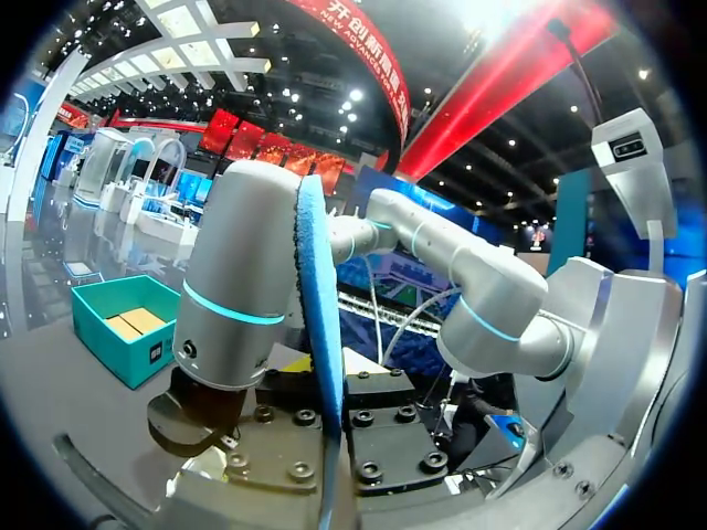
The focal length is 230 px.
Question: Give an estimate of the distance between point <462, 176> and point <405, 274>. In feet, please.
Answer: 18.1

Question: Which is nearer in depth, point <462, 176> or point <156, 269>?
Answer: point <156, 269>

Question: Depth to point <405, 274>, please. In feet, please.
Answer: 7.5

